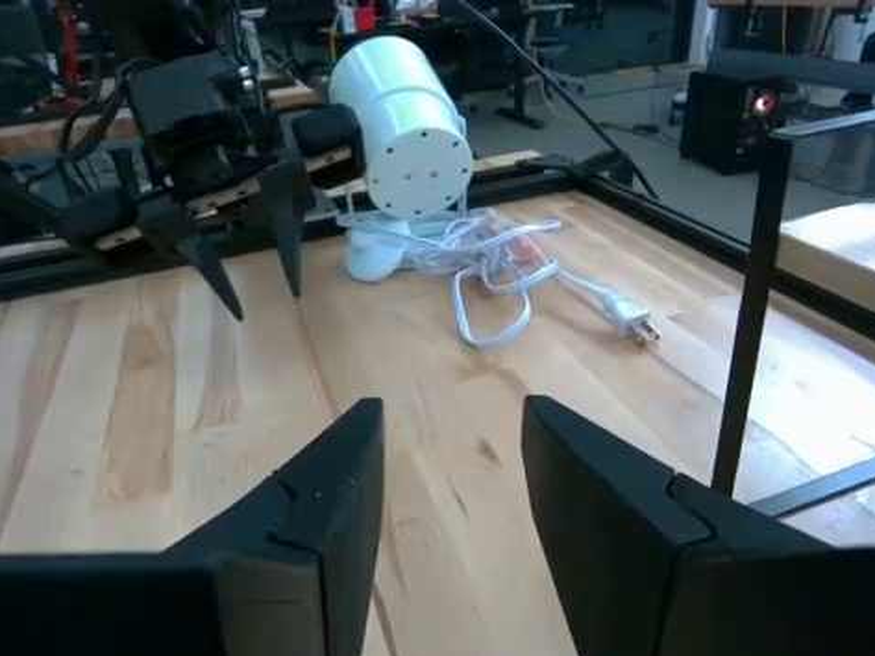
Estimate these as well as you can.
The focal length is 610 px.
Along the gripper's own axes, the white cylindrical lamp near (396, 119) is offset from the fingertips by 2 centimeters left, 4 centimeters up and 41 centimeters forward.
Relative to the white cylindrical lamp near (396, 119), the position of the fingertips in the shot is lower.
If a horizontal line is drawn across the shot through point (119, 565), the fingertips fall above it.
